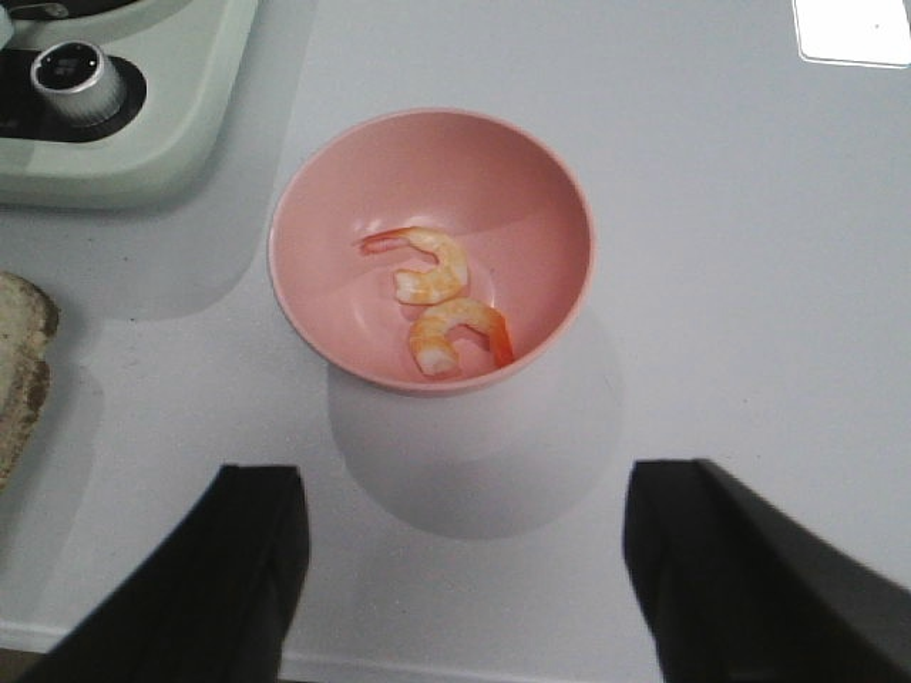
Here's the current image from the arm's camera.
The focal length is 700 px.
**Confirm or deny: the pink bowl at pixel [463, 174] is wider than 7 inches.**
no

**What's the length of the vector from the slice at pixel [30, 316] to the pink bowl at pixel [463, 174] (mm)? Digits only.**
198

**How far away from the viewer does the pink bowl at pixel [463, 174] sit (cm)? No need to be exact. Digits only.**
33

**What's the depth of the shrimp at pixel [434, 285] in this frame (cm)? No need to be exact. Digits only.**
33

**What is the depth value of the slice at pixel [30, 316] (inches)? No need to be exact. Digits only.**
12

